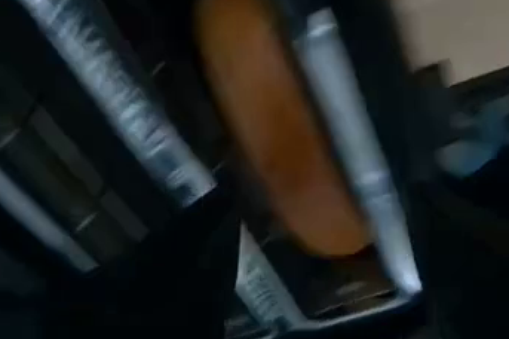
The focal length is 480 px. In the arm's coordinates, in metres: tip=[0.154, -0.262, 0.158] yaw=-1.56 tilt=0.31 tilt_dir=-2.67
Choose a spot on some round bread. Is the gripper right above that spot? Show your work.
Round bread: at (276, 140)
Where the gripper would land: (317, 161)
Error right in the image ≈ -0.011 m
Error up in the image ≈ 0.008 m
Image right, in the arm's axes = (cos(yaw), sin(yaw)) = (cos(-1.56), sin(-1.56)) = (0.011, -1.000)
Image up, in the arm's axes = (-sin(yaw), cos(yaw)) = (1.000, 0.011)
Move = error right × image right + error up × image up = -0.011 × (0.011, -1.000) + 0.008 × (1.000, 0.011) = (0.008, 0.011) m
Target = tip + move = (0.154, -0.262) + (0.008, 0.011) = (0.162, -0.251) m
Distance to move = √(0.008² + 0.011²) = 0.014 m
Lined up (within 0.02 m)? 0.014 < 0.02, so yes
